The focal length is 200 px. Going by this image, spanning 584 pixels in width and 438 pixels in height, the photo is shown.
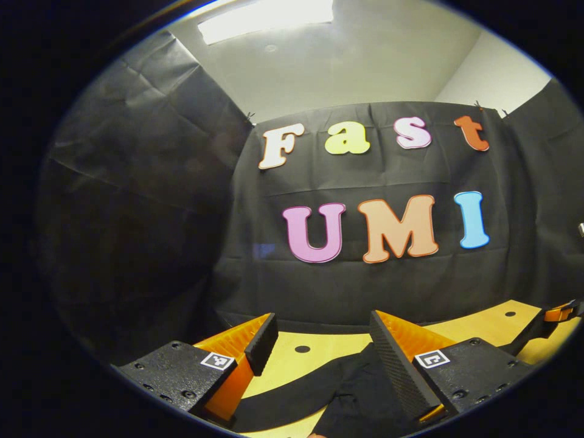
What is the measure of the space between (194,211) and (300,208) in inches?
19.36

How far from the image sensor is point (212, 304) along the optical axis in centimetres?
86.6

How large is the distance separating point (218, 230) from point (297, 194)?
469mm

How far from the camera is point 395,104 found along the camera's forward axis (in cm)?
79.2

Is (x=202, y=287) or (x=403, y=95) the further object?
(x=403, y=95)

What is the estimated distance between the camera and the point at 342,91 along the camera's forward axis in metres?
1.716

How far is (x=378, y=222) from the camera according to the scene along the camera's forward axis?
29.39 inches

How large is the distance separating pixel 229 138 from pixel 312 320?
3.731 ft

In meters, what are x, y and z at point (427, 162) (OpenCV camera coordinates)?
(0.605, -0.300, 0.680)

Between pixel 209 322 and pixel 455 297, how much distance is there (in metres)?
1.186

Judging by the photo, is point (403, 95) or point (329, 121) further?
point (403, 95)

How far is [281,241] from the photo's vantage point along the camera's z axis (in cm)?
92.8

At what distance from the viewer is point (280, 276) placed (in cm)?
89.6

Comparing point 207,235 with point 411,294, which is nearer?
point 411,294

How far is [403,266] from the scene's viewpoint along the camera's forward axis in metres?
0.668

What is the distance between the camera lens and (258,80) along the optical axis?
1.621 meters

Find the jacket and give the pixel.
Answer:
[354,389]

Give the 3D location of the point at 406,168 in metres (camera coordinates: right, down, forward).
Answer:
(0.503, -0.266, 0.728)
